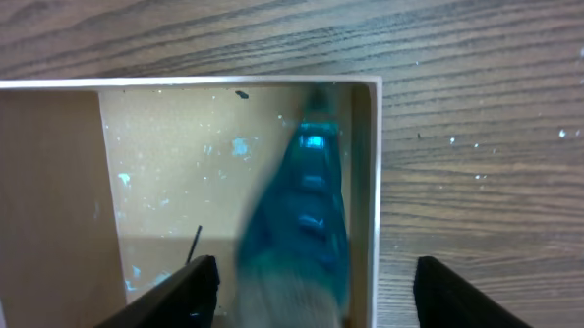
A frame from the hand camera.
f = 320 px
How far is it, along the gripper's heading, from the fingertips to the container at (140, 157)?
Around 5.5 inches to go.

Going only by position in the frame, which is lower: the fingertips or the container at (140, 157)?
The fingertips are lower in the frame.

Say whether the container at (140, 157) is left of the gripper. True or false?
true

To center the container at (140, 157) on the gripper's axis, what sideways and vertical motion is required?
Move 5.0 inches to the left and 1.0 inches down.

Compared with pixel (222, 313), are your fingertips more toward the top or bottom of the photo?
The fingertips are nearer the top of the photo than pixel (222, 313).

